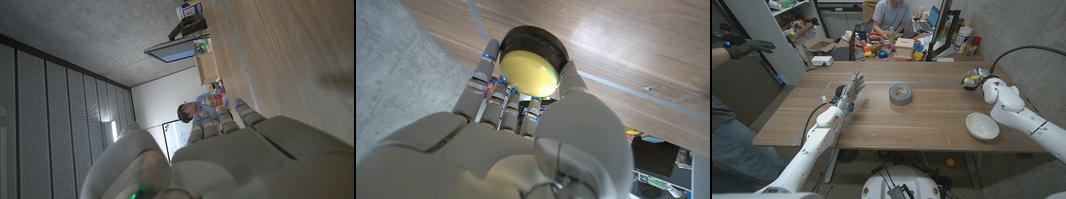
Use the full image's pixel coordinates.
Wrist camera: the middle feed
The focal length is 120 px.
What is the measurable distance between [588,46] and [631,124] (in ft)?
1.513

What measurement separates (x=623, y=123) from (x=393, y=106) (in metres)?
0.861

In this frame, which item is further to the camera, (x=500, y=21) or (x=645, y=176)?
(x=645, y=176)

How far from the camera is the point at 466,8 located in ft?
0.829

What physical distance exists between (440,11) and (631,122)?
2.373 feet

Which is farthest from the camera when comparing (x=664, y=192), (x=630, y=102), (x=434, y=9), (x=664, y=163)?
(x=664, y=192)

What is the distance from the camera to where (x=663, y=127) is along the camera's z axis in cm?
44.2

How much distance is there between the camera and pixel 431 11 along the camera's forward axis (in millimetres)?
298

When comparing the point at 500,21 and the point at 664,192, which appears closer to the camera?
the point at 500,21

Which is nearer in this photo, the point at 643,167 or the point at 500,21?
the point at 500,21

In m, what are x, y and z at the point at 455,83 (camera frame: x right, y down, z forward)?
(-0.398, -0.093, 0.653)

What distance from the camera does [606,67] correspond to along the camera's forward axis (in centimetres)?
27.0

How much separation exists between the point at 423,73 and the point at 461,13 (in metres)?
0.311

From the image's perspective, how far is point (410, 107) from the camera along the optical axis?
1.451 ft

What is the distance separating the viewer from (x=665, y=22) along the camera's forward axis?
15.9cm

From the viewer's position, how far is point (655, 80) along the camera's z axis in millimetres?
255

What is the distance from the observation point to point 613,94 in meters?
0.360

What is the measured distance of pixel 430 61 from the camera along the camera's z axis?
0.460 metres

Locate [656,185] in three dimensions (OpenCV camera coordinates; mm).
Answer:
(1558, 944, 1508)

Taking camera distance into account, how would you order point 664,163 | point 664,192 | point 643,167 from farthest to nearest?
point 664,192 → point 643,167 → point 664,163

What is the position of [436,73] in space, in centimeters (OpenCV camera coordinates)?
(-39.0, -11.0, 50.8)

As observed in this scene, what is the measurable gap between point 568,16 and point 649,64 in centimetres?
17.2

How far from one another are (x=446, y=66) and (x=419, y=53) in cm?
13.6
